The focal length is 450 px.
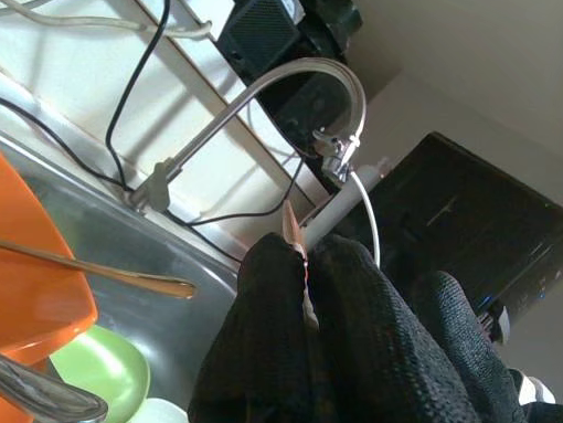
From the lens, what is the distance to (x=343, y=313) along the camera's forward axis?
7.2 centimetres

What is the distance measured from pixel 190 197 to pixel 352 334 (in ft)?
2.316

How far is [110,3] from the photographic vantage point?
50.6cm

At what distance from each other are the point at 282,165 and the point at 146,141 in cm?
25.1

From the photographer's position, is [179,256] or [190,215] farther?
[190,215]

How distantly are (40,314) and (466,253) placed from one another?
67.2 cm

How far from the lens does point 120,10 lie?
1.691 feet

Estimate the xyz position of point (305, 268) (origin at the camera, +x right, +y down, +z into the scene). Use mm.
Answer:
(5, 12, 90)

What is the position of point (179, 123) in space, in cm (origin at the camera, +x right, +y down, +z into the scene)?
(-15.1, -13.0, 65.3)

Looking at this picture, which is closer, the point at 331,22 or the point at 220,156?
the point at 220,156

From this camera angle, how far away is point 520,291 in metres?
0.740

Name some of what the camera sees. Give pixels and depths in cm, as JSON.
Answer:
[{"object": "green bowl", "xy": [107, 366], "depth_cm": 51.2}]

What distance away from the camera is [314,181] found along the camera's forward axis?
87.2 centimetres

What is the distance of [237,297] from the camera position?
78mm

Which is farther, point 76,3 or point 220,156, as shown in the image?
point 220,156

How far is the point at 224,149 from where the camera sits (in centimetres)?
73.2

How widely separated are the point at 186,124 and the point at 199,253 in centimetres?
20.5

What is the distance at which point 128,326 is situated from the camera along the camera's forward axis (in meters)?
0.665
